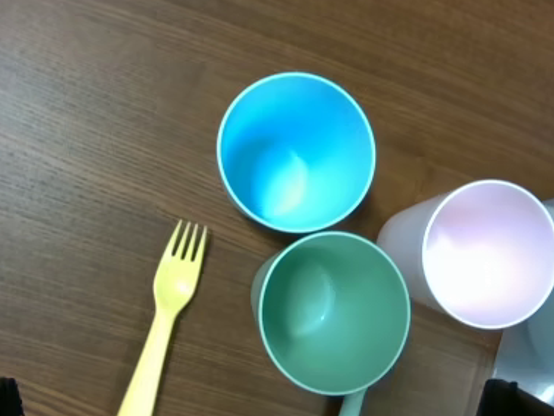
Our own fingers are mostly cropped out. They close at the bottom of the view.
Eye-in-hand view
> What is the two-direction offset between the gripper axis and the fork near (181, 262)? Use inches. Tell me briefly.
Shift 1.7 inches to the left and 2.9 inches down.
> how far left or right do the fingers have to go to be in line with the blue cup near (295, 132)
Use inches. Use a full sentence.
Taken left-right from the claw, the blue cup near (295, 132) is located 1.0 inches to the right.
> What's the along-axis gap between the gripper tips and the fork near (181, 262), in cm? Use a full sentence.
The approach depth from the fingertips to the fork near (181, 262) is about 18.7 centimetres.
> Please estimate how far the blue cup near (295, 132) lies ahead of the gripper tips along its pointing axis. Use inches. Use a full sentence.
The fingertips would come level with the blue cup near (295, 132) after a forward move of 8.4 inches.
